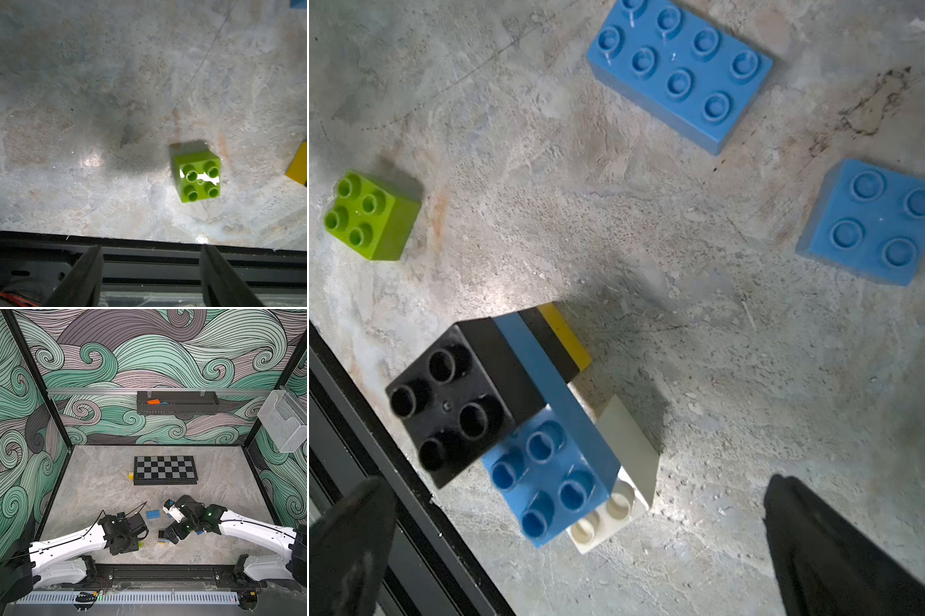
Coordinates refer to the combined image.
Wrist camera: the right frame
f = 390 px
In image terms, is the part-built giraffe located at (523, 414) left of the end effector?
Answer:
yes
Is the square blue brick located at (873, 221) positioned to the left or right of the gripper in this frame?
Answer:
right
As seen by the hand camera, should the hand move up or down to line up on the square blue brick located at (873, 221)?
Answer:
up
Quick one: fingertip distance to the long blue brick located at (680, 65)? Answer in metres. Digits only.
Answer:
0.137
